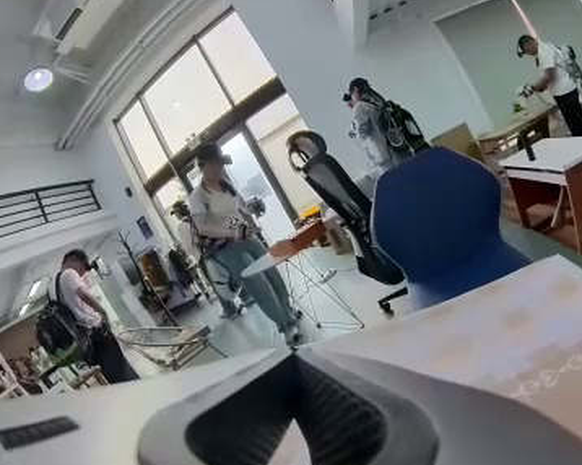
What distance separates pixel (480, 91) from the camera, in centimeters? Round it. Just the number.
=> 248
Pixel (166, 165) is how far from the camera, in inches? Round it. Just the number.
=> 164
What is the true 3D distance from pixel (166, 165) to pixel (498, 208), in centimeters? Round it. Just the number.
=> 476
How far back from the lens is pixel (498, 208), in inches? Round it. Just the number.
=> 24
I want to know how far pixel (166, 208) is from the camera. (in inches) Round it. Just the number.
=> 176
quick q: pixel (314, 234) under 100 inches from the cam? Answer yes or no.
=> Yes.
